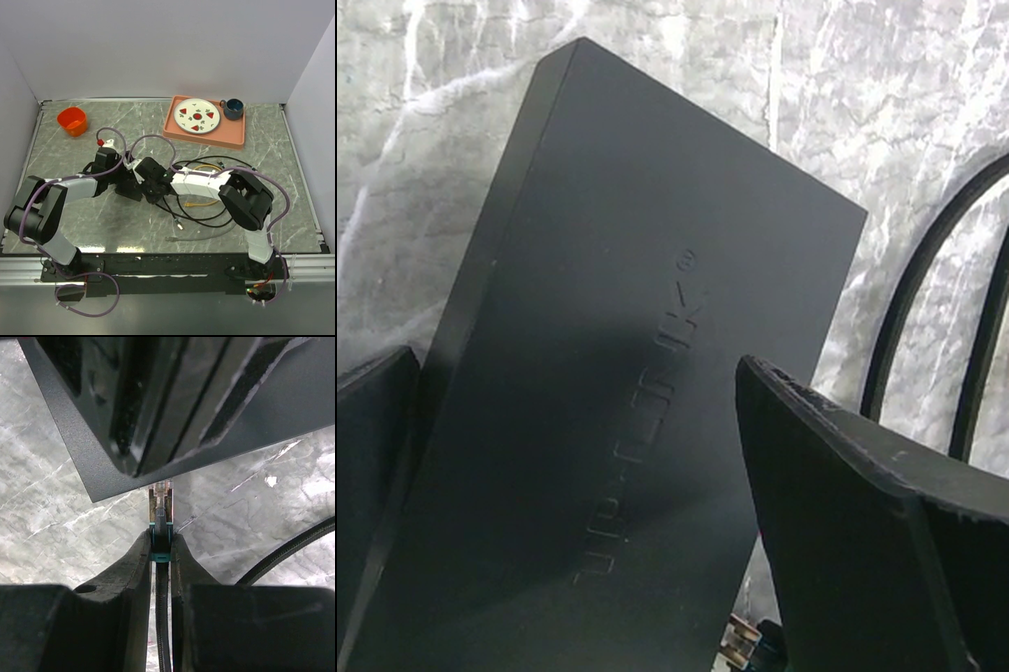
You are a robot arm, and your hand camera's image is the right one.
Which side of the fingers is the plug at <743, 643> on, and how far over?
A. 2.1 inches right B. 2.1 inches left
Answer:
A
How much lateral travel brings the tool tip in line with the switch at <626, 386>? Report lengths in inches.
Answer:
0.6 inches right
